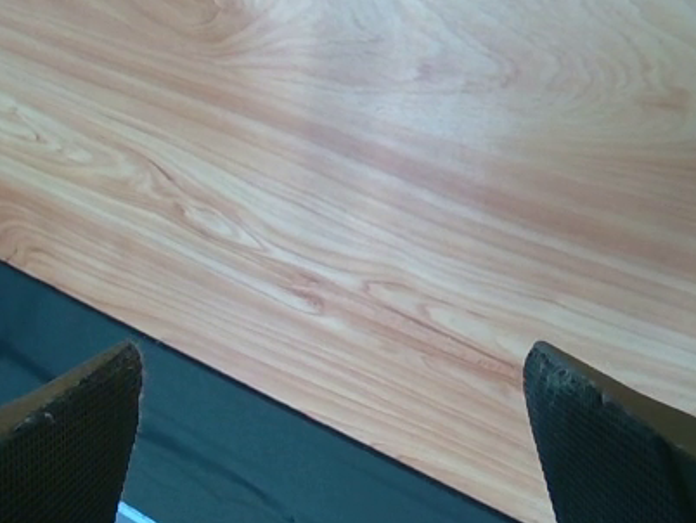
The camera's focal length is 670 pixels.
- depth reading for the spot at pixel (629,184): 20.5 cm.
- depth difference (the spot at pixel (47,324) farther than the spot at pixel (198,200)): 7.6 cm.
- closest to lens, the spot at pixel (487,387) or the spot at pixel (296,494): The spot at pixel (487,387).
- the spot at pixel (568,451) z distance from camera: 12.2 cm.
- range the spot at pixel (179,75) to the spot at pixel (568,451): 21.1 cm.
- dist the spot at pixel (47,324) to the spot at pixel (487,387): 24.2 cm.
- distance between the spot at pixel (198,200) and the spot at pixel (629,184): 17.0 cm.
